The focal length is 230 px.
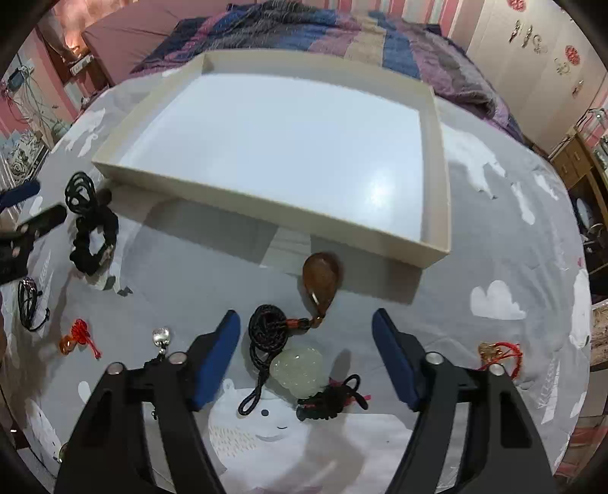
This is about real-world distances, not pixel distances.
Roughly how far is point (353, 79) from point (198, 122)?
0.197m

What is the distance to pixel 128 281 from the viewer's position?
0.487ft

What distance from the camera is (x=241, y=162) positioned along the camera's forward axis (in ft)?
0.624

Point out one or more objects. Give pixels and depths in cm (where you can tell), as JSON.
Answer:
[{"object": "silver charm", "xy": [162, 336], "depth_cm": 13.5}, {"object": "red knotted charm", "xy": [82, 336]}, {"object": "brown teardrop pendant", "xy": [321, 283], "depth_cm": 14.9}, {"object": "black braided cord", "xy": [266, 331]}, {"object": "pale green carved pendant", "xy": [298, 371], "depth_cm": 13.0}]

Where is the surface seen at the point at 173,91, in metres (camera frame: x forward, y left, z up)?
(0.226, 0.178, 0.214)

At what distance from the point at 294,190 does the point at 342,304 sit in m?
0.094

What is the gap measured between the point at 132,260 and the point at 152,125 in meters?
0.179

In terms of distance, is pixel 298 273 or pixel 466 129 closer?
pixel 298 273

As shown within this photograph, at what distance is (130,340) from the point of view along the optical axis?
0.431 ft

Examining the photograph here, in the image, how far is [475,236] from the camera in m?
0.172

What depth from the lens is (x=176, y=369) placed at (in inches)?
2.55

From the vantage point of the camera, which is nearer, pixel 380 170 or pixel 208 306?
pixel 208 306

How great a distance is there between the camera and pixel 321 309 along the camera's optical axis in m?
0.144

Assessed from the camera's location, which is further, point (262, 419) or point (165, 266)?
point (165, 266)

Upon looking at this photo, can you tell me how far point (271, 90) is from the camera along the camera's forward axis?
0.235 metres

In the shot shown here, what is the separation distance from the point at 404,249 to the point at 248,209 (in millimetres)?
110

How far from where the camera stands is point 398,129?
0.216 m

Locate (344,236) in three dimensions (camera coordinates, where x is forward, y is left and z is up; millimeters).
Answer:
(156, -27, 9)
